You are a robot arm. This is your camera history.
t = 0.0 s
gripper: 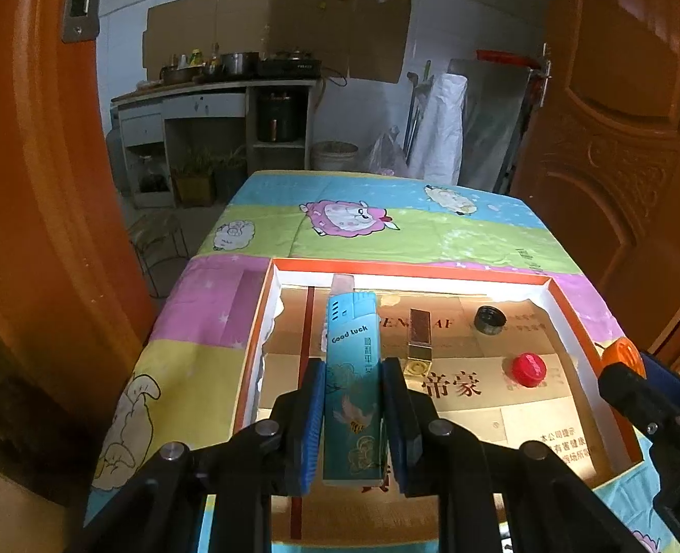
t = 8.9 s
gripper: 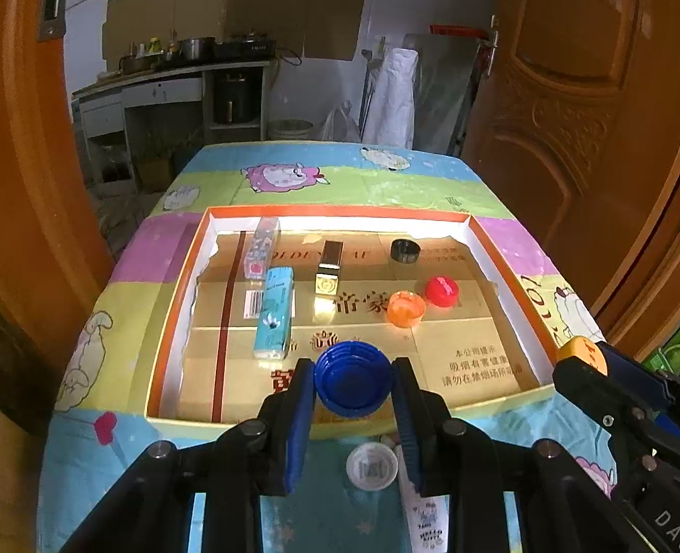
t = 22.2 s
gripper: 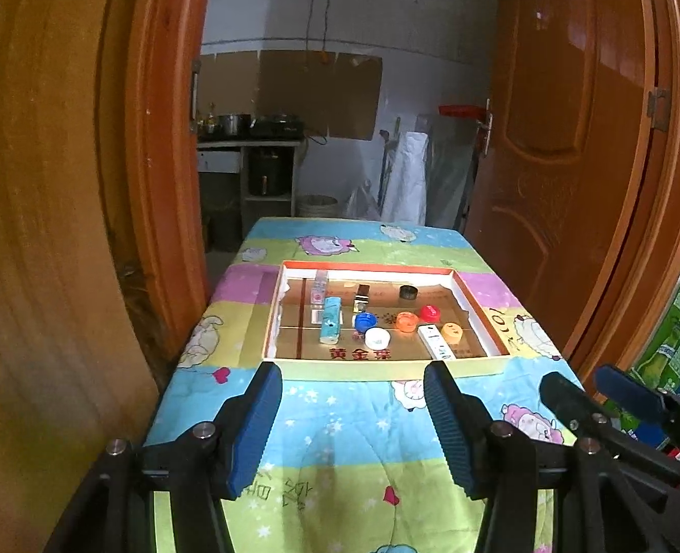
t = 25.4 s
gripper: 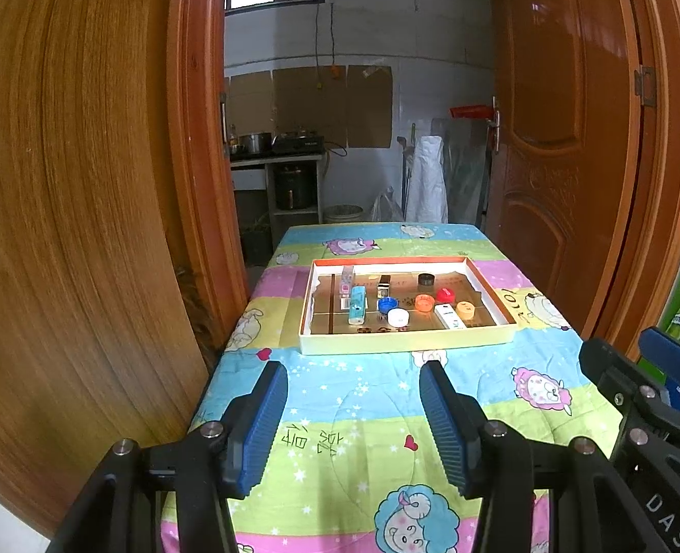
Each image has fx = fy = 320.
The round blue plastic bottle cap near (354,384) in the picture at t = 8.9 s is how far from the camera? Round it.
approx. 12 cm
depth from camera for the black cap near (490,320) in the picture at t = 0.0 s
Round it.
approx. 27 cm
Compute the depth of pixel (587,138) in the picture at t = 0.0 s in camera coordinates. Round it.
approx. 60 cm
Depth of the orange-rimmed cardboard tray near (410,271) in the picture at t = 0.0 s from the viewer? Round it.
approx. 29 cm
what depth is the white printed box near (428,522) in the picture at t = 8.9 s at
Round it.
approx. 13 cm
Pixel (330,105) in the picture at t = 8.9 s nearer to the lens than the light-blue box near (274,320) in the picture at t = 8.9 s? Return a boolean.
false
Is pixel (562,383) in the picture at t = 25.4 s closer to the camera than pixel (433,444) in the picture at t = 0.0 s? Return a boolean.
false
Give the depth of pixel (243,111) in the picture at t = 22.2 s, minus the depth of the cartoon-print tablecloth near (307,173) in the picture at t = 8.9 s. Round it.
156 cm
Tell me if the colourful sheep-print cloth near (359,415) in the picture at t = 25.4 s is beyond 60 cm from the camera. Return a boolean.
false
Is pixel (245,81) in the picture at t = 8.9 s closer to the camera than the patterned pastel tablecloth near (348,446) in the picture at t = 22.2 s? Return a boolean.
false
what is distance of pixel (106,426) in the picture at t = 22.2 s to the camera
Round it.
approx. 19 cm
